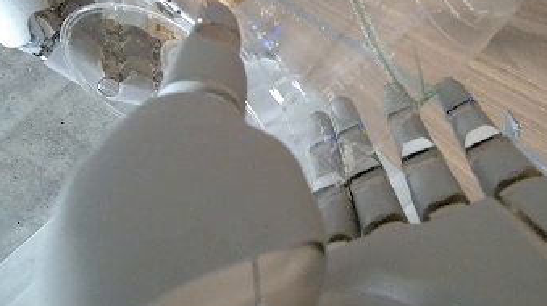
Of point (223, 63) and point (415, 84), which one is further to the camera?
point (415, 84)

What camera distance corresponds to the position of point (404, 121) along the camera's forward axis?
12.3 cm

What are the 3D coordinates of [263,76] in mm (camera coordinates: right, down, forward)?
(-2, -23, 119)

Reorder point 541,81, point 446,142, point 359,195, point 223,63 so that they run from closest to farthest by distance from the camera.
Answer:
point 223,63 → point 359,195 → point 541,81 → point 446,142

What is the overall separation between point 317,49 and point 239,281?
0.289ft

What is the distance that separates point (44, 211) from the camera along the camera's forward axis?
3.409 feet

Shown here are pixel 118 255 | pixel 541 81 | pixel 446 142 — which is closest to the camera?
pixel 118 255

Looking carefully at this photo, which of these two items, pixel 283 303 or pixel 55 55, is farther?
pixel 55 55

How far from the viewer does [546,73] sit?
18.4cm

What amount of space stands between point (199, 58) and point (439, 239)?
6.1cm

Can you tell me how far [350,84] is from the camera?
11.9 centimetres

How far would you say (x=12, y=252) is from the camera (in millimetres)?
1061

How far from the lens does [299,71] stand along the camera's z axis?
118 mm

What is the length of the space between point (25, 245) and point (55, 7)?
0.93m

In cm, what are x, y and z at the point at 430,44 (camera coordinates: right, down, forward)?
(5.8, -3.7, 12.3)

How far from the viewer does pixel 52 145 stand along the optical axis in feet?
3.14

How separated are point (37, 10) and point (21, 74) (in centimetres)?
75.0

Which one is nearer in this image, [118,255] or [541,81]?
[118,255]

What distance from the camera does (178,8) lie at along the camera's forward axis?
7.94 inches

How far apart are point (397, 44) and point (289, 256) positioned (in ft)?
0.32

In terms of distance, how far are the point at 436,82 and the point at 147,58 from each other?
0.18m

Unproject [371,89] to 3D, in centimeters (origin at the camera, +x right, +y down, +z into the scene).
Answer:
(3.5, -2.0, 12.0)

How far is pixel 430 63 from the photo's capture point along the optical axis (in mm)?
124
